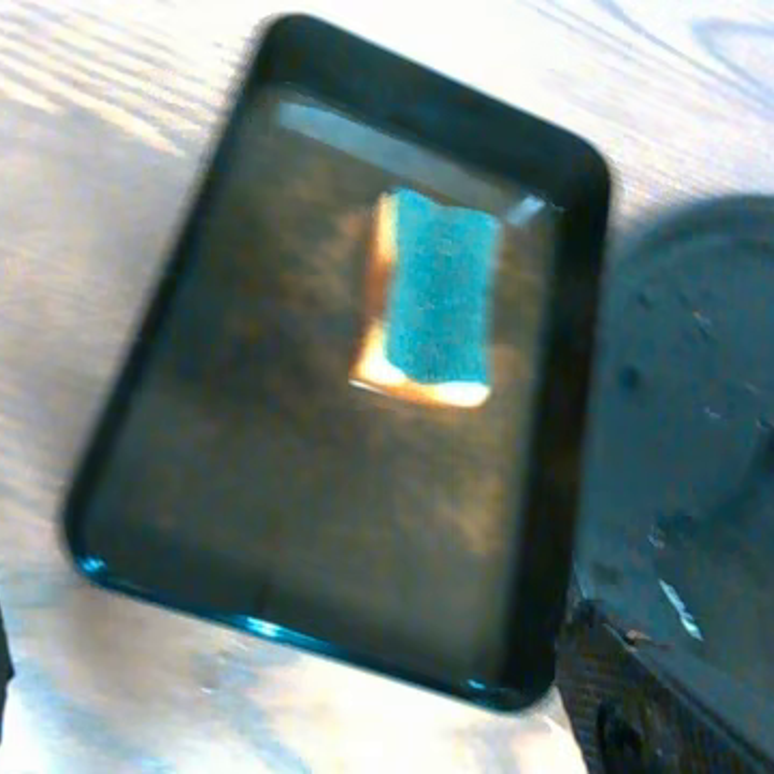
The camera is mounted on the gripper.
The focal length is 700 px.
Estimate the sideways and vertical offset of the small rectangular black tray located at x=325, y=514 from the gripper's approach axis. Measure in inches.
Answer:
Go 0.7 in to the right and 3.8 in down.
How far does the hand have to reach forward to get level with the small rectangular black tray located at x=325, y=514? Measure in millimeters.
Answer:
About 159 mm along the axis.
